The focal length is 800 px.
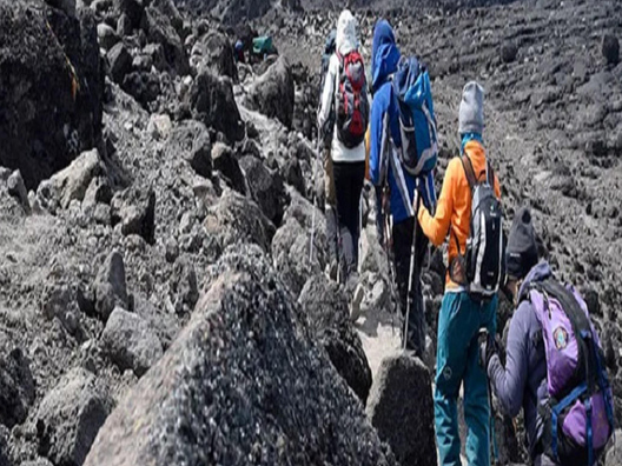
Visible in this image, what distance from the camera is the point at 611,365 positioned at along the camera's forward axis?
14915 mm

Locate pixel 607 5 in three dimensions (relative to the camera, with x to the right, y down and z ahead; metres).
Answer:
(18.31, -14.09, 48.53)

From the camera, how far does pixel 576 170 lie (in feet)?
104

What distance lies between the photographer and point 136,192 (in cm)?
696

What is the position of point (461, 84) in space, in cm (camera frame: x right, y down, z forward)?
(781, -775, 4132)

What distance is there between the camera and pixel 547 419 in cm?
372

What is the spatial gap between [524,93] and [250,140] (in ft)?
101

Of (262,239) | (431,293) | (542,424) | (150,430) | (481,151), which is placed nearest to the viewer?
(150,430)

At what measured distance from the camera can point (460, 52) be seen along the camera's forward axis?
45389mm

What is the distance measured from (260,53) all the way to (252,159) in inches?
522

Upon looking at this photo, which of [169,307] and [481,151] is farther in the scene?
[169,307]

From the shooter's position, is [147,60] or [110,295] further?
[147,60]

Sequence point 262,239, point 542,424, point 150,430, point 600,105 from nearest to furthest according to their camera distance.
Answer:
point 150,430, point 542,424, point 262,239, point 600,105

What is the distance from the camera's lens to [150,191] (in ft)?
22.9

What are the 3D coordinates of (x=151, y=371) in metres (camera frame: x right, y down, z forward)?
(-0.44, 0.39, 2.28)

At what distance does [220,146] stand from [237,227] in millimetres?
2335

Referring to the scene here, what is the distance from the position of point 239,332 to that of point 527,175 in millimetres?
28480

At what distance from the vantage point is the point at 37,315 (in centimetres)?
481

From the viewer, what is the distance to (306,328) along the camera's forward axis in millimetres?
2992

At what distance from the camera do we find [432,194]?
5686 mm

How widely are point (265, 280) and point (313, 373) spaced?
14.9 inches

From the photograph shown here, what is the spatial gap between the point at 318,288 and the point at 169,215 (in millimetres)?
2576

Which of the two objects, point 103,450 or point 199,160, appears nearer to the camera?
point 103,450
